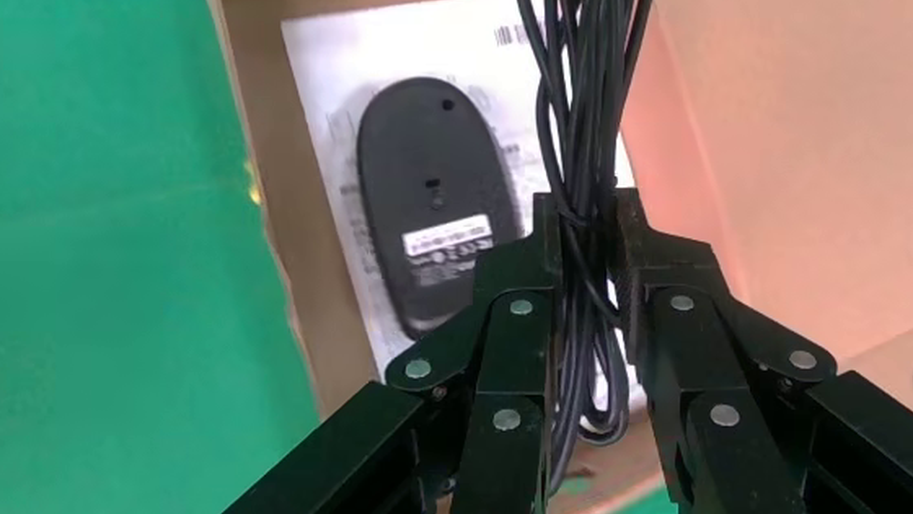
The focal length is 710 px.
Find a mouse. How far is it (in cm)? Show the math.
Location: (432, 204)
Endpoints: (367, 224), (507, 177)
Span in pixels = √((507 − 367)² + (224 − 177)²) = 148 px
Physical span ≈ 6.5 cm
Depth = focal length × physical span ÷ span in pixels = 710 × 6.5 ÷ 148 = 31.2 cm
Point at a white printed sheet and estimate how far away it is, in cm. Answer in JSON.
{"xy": [335, 69], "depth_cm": 30.9}
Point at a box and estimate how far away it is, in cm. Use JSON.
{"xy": [281, 175], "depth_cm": 29.6}
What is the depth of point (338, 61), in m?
0.310
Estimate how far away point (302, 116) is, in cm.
30.3
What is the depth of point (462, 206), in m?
0.307
